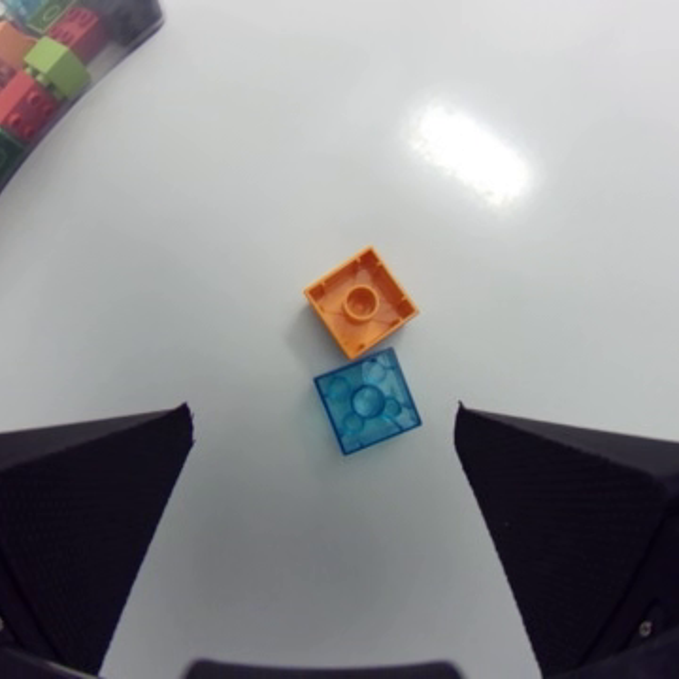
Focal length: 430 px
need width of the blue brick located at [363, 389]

Somewhere near 3.1 centimeters.

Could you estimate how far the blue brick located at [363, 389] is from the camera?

Roughly 15.6 centimeters.

